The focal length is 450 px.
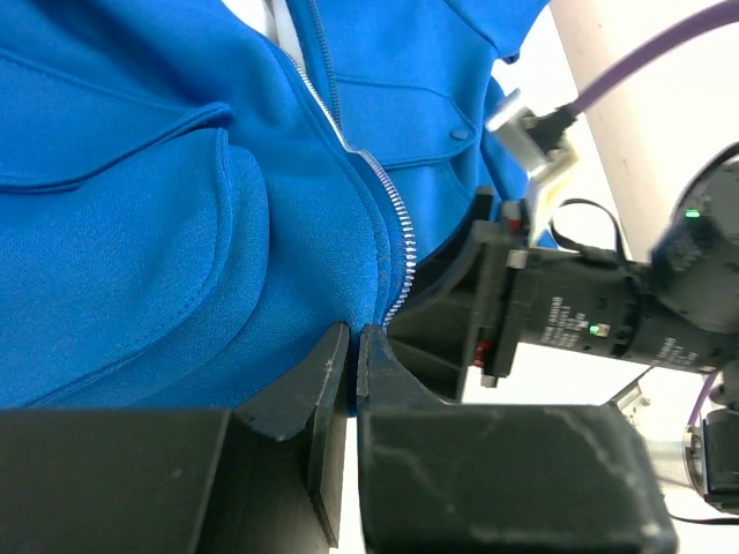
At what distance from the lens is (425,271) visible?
276 millimetres

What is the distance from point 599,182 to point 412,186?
407 mm

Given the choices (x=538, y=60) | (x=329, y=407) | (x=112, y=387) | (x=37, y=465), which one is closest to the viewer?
(x=37, y=465)

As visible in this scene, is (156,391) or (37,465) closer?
(37,465)

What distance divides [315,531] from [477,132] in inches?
15.69

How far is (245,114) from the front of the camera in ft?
0.71

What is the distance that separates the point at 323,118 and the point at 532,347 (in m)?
0.33

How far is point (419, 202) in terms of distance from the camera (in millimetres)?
363

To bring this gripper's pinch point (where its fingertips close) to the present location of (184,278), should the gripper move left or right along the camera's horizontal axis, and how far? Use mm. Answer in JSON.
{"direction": "left", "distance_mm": 60}

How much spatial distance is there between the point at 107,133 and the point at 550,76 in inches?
23.04

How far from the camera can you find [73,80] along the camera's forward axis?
0.22m

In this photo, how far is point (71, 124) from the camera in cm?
21.9

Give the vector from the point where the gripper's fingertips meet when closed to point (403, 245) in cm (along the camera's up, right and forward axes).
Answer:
(3.0, 1.7, 1.0)

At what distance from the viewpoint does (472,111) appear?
1.378 feet

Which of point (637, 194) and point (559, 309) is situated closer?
point (559, 309)

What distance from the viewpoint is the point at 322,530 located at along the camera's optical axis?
81 millimetres

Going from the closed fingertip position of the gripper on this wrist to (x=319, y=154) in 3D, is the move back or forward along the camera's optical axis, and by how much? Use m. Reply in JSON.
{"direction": "forward", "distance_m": 0.035}

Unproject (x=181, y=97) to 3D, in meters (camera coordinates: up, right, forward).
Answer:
(0.097, -0.100, 0.234)

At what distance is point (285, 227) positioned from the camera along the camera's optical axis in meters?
0.17

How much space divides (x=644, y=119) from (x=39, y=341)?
782 mm

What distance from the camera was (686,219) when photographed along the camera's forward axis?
7.96 inches

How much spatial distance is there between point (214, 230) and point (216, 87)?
100 millimetres

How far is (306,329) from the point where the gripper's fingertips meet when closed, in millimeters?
16

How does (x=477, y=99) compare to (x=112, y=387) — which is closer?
(x=112, y=387)

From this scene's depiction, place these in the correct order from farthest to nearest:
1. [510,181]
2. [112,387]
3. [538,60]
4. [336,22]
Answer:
[538,60] → [510,181] → [336,22] → [112,387]

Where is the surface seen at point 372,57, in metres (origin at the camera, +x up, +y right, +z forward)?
(0.184, 0.000, 0.364)

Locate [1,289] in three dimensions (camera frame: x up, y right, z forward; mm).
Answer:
(-2, -138, 166)
